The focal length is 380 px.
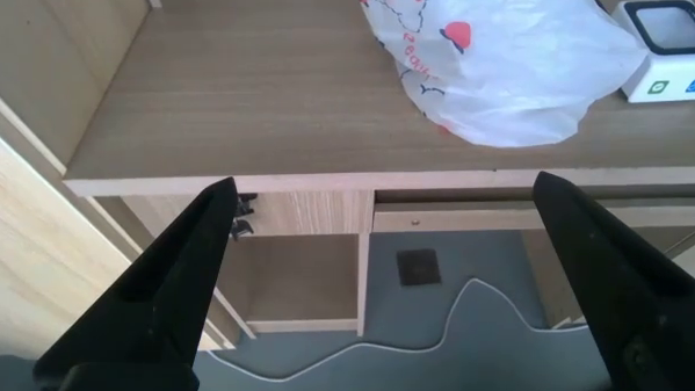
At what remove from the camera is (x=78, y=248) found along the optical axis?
1.539 ft

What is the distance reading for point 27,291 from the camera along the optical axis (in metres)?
0.561

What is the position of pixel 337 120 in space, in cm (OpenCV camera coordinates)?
(-0.9, -8.1, 41.6)

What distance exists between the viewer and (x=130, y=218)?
474 mm

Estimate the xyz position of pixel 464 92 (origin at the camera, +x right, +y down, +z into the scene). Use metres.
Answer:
(0.109, -0.094, 0.351)

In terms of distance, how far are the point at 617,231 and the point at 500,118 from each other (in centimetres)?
28.8

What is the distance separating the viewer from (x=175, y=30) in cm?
52.0

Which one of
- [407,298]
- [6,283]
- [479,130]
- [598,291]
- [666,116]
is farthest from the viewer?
[407,298]

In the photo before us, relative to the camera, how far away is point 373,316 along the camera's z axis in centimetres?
95.6

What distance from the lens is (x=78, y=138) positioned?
402mm

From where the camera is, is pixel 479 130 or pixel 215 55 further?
pixel 215 55

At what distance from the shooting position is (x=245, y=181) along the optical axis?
1.236 feet

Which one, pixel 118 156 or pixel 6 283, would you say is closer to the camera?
pixel 118 156

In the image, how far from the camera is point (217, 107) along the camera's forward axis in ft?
1.407

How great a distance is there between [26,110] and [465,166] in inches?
15.97

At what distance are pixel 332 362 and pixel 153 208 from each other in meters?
0.623

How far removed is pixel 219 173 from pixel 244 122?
0.235ft

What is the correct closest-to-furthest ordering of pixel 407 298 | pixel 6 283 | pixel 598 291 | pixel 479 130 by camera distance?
pixel 598 291 < pixel 479 130 < pixel 6 283 < pixel 407 298

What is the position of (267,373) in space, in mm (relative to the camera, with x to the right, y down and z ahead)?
(-181, 410, 875)

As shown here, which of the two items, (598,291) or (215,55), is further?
(215,55)

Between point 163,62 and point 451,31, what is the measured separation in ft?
1.147

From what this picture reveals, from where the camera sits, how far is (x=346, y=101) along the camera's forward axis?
43.3 centimetres

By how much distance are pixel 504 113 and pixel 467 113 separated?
0.108ft
